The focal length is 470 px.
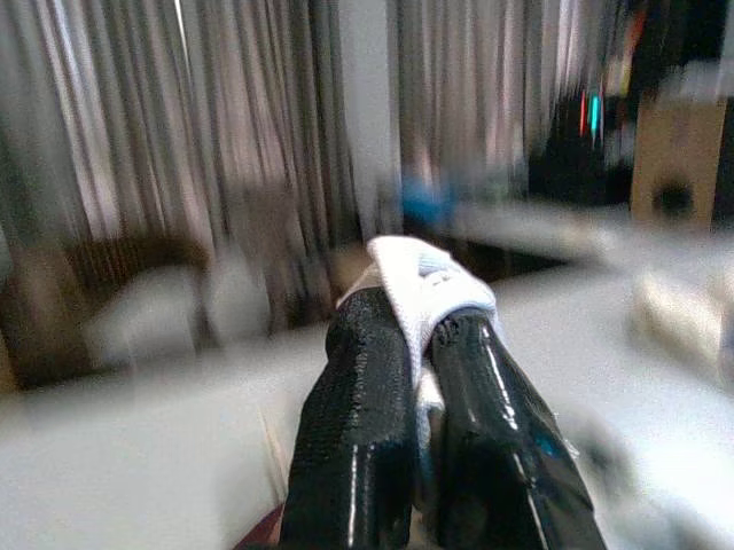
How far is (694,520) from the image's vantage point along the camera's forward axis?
1.213 ft

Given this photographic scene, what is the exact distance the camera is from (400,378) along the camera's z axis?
0.064 meters

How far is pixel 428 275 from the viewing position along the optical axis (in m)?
0.084

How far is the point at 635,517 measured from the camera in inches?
14.78

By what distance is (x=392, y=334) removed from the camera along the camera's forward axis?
7.1 centimetres

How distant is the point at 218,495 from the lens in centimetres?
44.4

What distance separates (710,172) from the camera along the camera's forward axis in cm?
105.4

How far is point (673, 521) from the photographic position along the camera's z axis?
14.55 inches
